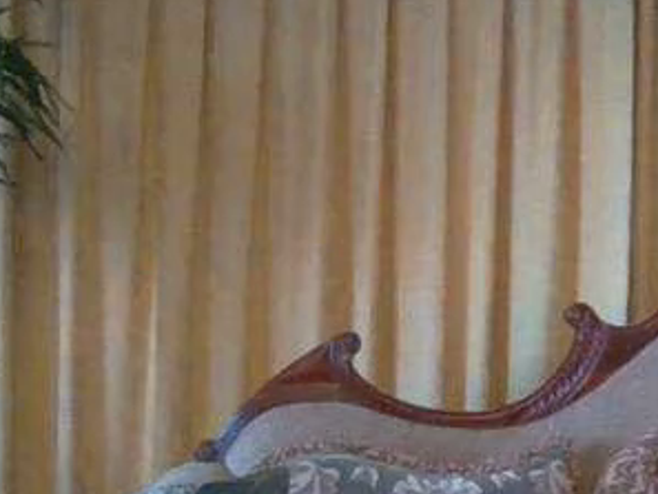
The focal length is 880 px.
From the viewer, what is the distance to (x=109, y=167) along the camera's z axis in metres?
2.68

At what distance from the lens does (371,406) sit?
6.709 feet

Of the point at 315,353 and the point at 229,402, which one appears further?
the point at 229,402

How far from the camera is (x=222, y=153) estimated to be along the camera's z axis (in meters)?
2.65

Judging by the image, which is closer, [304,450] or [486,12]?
[304,450]

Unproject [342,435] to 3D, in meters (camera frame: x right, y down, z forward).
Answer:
(0.032, 0.427, 1.980)

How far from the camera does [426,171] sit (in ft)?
8.55

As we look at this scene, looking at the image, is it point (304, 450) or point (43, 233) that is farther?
point (43, 233)

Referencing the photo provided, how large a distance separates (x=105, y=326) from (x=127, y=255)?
21.9 centimetres

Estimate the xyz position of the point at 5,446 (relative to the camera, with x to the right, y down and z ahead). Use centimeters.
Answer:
(-92.9, 58.1, 265.8)

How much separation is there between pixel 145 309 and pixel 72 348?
0.23 meters

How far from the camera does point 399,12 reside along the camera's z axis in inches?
103.28

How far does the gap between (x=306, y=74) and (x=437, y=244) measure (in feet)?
2.09

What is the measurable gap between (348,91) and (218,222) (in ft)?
1.79

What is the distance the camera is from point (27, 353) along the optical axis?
8.791ft

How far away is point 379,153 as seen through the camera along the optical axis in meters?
2.62

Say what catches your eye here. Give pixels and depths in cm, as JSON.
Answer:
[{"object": "sofa", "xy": [628, 406], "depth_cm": 197.4}]

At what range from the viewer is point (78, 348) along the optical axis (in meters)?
2.67
